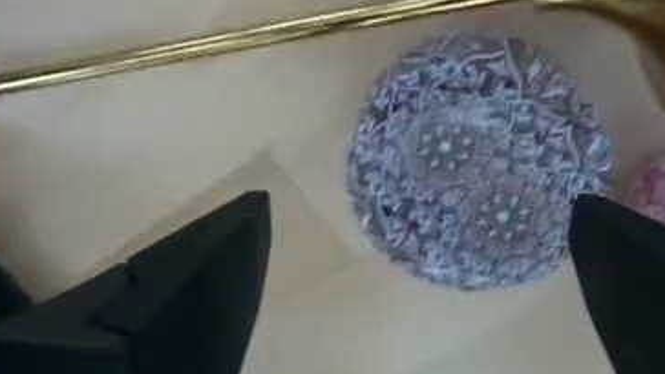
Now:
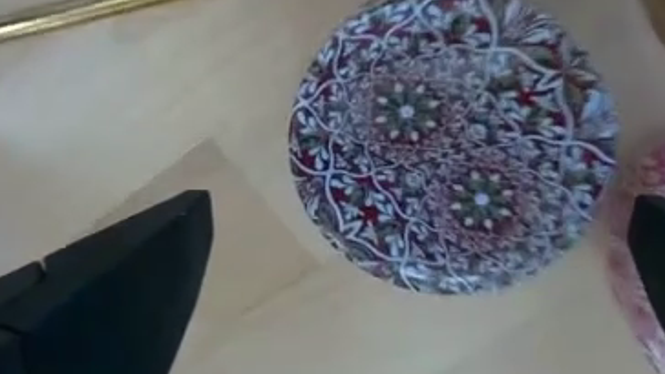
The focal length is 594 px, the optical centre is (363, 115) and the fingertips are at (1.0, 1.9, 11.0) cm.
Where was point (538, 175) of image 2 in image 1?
[550, 199]
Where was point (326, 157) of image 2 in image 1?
[378, 181]
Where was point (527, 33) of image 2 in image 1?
[545, 89]
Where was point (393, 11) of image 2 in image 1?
[438, 69]
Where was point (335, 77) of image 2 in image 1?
[388, 119]
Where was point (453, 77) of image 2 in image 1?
[484, 122]
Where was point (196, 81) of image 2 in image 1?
[255, 105]
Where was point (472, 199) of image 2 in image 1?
[494, 217]
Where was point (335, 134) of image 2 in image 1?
[386, 163]
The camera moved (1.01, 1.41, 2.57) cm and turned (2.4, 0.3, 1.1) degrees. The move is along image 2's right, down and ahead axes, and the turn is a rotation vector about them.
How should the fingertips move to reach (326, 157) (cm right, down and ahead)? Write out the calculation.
In image 1: (378, 181)
Lens distortion: small
Corrected for the turn = (378, 181) rotated by (-2.4, -0.3, -1.1) degrees = (376, 206)
Disparity in x = 376 − 326 = 50 px
Pixels from centre = 376 − 363 = 13 px
Depth = (focal length × move right − pixels from centre × move ahead) / disparity = (594 × 1.01 − 13 × 2.57) / 50 = (599.94 − 33.41) / 50 = 566.53 / 50 = 11.3 cm
Right of the camera = (x − centre x) × depth / focal length = (326 − 363) × 11.3 / 594 = -0.7 cm
Down from the camera = (y − centre y) × depth / focal length = (157 − 115) × 11.3 / 594 = 0.8 cm
Offset = (right, down, depth) − fingertips = (-0.7, 0.8, 11.3) − (1.0, 1.9, 11.0) = (-1.7, -1.1, 0.3) cm
If I closed now, would that point be between the fingertips? maybe
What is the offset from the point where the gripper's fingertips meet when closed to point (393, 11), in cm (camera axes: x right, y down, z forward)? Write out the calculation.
In image 1: (438, 69)
Lens distortion: small
Corrected for the turn = (438, 69) rotated by (-2.4, -0.3, -1.1) degrees = (434, 93)
Disparity in y = 93 − 11 = 82 px
Pixels from centre = 93 − 115 = -22 px
Depth = (focal length × move down − pixels from centre × move ahead) / disparity = (594 × 1.41 − (-22) × 2.57) / 82 = (837.54 − (-56.54)) / 82 = 894.08 / 82 = 10.9 cm
Right of the camera = (x − centre x) × depth / focal length = (393 − 363) × 10.9 / 594 = 0.6 cm
Down from the camera = (y − centre y) × depth / focal length = (11 − 115) × 10.9 / 594 = -1.9 cm
Offset = (right, down, depth) − fingertips = (0.6, -1.9, 10.9) − (1.0, 1.9, 11.0) = (-0.4, -3.8, -0.1) cm
If I closed now, would that point be between the fingertips? no
